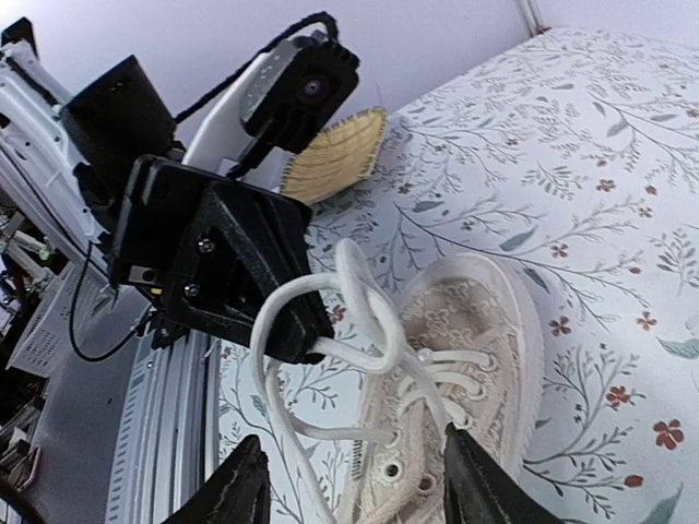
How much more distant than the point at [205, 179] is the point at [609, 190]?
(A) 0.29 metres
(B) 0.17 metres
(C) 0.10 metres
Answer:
(C)
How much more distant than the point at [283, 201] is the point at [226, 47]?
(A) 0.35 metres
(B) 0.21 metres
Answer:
(A)
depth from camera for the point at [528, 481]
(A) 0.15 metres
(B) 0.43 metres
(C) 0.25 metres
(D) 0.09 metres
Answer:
(A)
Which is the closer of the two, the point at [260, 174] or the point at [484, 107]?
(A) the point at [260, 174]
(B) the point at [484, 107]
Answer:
(A)
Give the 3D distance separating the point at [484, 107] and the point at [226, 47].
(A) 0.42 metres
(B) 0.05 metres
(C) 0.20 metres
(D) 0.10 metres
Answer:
(A)
